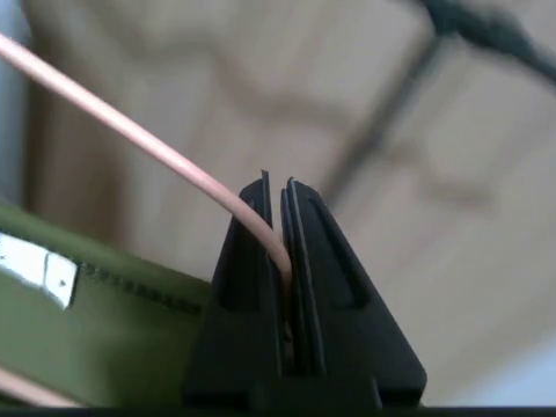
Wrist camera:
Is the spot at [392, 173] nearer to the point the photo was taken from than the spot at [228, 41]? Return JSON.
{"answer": false}
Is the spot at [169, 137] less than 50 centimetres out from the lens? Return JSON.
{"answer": false}
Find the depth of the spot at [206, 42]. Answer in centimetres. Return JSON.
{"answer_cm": 61.1}
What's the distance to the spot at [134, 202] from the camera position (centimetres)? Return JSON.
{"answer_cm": 78.4}
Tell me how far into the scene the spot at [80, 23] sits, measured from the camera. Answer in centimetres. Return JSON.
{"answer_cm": 57.2}
